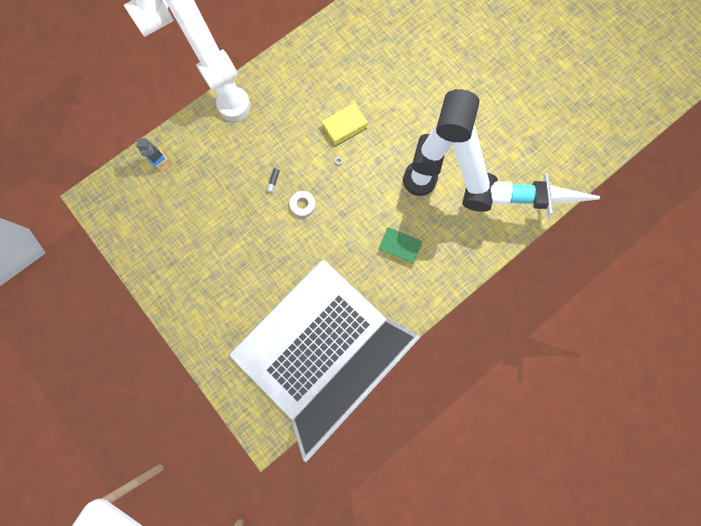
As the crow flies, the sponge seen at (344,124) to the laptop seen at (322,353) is 62 centimetres.
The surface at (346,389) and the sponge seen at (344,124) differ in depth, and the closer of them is the surface at (346,389).
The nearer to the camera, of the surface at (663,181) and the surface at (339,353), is the surface at (339,353).
